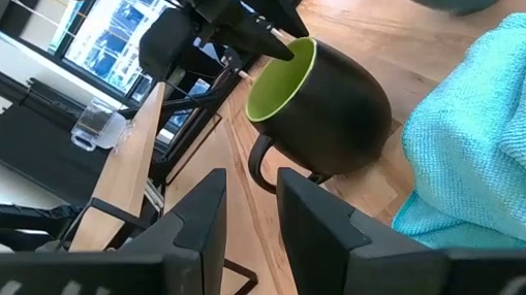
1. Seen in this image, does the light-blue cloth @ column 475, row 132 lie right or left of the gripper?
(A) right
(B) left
(A)
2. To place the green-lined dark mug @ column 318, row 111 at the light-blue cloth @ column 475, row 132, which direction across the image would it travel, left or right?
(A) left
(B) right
(B)
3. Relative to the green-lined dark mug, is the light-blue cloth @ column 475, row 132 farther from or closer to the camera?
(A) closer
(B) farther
(A)
